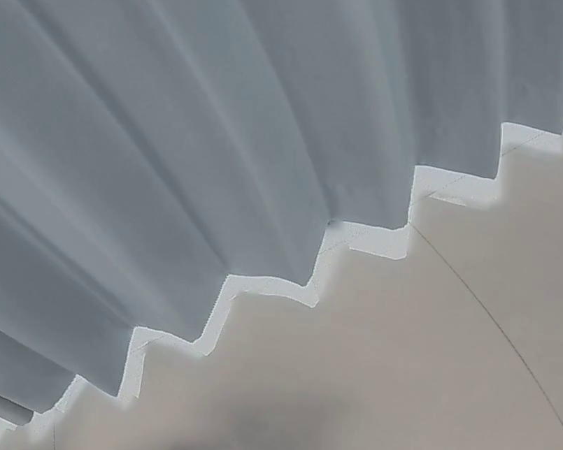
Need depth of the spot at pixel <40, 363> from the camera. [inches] 20.9 inches
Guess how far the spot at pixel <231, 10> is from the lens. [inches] 13.9 inches
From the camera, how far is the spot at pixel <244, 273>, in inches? 24.9 inches
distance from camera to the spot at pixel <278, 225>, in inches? 19.7 inches
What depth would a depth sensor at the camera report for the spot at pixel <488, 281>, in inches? 20.1 inches
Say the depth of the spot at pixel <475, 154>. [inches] 23.4 inches
